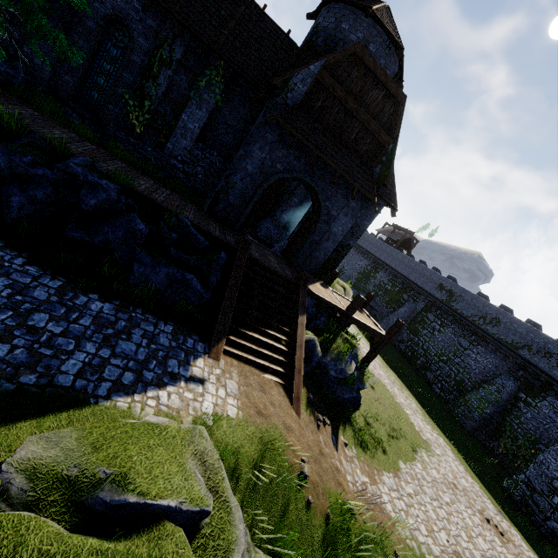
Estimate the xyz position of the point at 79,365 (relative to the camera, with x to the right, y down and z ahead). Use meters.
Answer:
(-3.72, 1.62, 5.21)

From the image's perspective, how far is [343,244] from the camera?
1791 centimetres

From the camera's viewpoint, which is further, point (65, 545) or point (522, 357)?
point (522, 357)

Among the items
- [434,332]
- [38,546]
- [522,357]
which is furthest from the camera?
[434,332]

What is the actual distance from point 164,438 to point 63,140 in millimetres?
8793

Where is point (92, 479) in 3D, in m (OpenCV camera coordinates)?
(-2.36, 2.55, 3.54)

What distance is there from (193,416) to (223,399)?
1068 mm

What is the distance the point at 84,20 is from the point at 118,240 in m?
10.4

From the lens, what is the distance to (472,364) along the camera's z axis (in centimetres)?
2739

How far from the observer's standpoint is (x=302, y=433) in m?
8.12

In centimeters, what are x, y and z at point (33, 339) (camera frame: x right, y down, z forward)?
(-448, 111, 509)

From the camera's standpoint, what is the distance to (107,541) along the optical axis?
3.23m

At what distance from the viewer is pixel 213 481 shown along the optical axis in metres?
4.63

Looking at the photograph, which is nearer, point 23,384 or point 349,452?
point 23,384

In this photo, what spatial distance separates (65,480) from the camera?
3.49 m

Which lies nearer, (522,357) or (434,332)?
(522,357)

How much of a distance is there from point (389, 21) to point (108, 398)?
1994 centimetres

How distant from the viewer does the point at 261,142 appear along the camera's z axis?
38.3 feet

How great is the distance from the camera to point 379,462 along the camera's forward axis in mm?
11938

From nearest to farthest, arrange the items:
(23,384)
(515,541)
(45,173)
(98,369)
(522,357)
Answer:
(23,384) < (98,369) < (45,173) < (515,541) < (522,357)

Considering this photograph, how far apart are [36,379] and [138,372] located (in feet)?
5.50

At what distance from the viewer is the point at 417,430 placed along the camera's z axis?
1706 cm

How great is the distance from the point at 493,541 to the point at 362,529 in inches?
356
